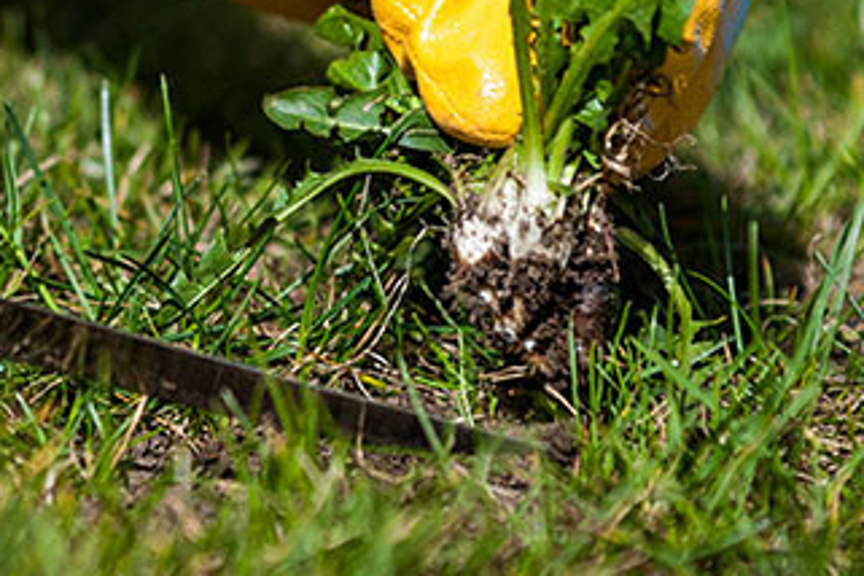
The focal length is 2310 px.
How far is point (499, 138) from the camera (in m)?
0.466
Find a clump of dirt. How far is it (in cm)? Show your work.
Pixel: (536, 275)
Edges: (504, 181), (566, 383)
Size in pixels = √((566 - 504)² + (383 - 181)²) = 211 px
True size ≈ 4.3 cm
Depth = focal length × true size / size in pixels = 2310 × 4.3 / 211 = 47.1 cm
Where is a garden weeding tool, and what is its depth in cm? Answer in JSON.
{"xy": [100, 351], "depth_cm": 46.6}
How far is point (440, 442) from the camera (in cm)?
46.2
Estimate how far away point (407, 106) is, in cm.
48.3
